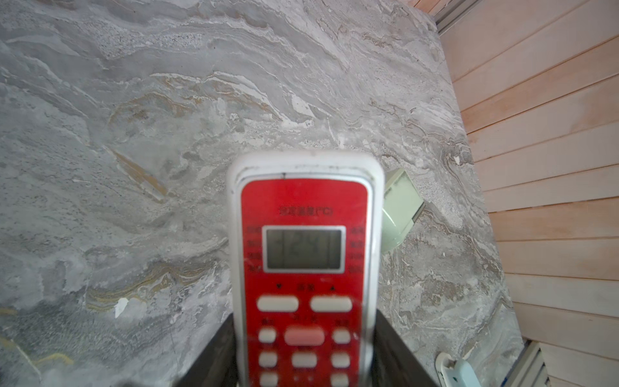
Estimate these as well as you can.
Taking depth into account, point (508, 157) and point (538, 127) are 6.7 cm apart.
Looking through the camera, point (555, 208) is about 42.8 cm away.
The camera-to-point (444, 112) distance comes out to 44.6 cm.
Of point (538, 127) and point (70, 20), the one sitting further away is point (538, 127).
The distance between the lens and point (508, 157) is 47.2 cm.
